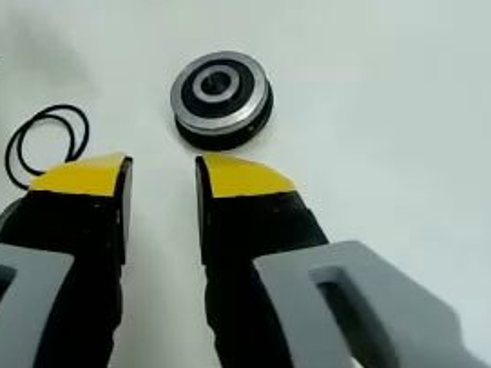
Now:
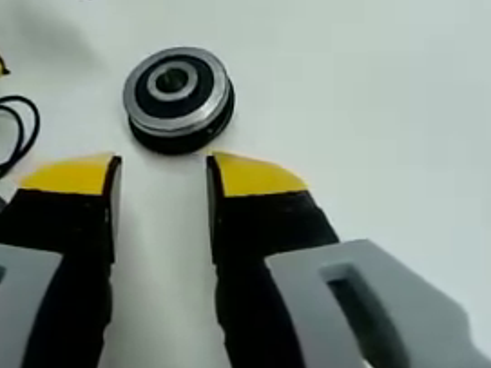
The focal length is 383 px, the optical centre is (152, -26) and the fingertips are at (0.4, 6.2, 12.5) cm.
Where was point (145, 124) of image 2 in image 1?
[192, 124]
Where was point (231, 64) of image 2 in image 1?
[266, 65]
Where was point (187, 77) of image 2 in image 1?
[229, 79]
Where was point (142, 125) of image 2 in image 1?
[189, 126]
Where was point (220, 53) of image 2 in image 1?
[255, 56]
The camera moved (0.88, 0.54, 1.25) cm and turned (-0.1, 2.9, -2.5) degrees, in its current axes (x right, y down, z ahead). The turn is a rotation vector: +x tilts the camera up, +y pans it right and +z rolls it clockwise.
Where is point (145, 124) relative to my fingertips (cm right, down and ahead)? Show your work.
In image 1: (192, 124)
Lens distortion: too large to triangulate
Depth ≈ 13.2 cm
Right of the camera ≈ -0.2 cm
Down from the camera ≈ 5.5 cm
Offset = (right, down, depth) − fingertips = (-0.2, 5.5, 13.2) − (0.4, 6.2, 12.5) = (-0.6, -0.7, 0.7) cm
Between the fingers? maybe
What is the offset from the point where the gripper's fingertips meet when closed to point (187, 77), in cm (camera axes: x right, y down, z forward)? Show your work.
In image 1: (229, 79)
Lens distortion: too large to triangulate
Depth ≈ 14.3 cm
Right of the camera ≈ 1.3 cm
Down from the camera ≈ 4.0 cm
Offset = (right, down, depth) − fingertips = (1.3, 4.0, 14.3) − (0.4, 6.2, 12.5) = (0.9, -2.2, 1.8) cm
Between the fingers? no
